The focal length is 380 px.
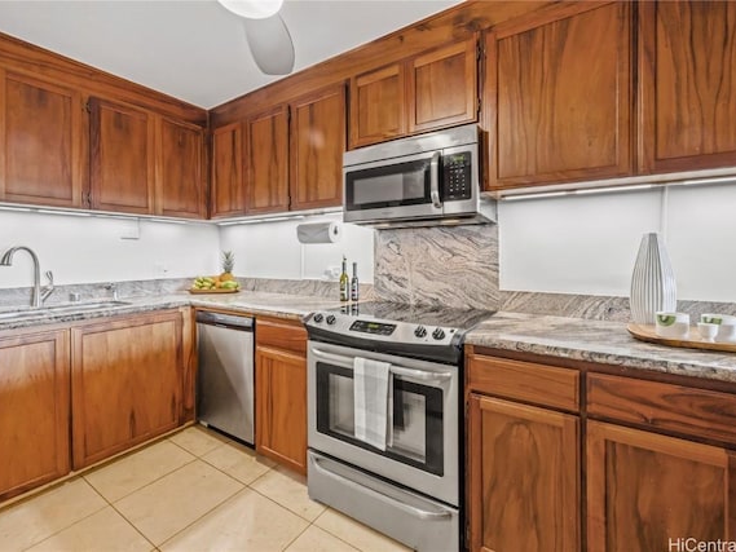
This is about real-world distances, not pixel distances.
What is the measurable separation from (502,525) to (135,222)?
3060mm

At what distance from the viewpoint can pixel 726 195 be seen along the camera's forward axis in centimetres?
158

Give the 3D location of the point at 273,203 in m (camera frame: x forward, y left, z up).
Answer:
(2.66, 0.67, 0.51)

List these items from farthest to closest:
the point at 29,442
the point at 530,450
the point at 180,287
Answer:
the point at 180,287 → the point at 29,442 → the point at 530,450

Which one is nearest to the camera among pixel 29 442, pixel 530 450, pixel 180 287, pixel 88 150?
pixel 530 450

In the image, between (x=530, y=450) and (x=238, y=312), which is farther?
(x=238, y=312)

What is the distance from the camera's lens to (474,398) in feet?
4.92

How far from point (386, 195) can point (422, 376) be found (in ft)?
3.13

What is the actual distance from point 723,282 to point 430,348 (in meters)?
1.25

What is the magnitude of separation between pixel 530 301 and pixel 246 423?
1815 mm

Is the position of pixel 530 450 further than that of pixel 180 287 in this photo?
No

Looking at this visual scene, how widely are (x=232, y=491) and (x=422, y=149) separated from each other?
203cm

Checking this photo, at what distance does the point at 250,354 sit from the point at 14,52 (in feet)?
7.04

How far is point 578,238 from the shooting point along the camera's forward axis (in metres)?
1.89

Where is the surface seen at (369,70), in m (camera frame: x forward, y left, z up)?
(2.19, -0.01, 1.19)

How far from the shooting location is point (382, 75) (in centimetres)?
213

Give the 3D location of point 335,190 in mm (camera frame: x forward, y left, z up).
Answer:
(2348, 202, 529)

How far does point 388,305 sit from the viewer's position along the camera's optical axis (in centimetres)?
228

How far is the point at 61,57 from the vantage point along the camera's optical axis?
2.24 meters

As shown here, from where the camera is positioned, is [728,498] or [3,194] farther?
[3,194]

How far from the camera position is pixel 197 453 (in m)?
2.36

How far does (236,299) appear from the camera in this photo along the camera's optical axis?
267 cm

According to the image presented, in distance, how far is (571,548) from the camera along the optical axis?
132 centimetres
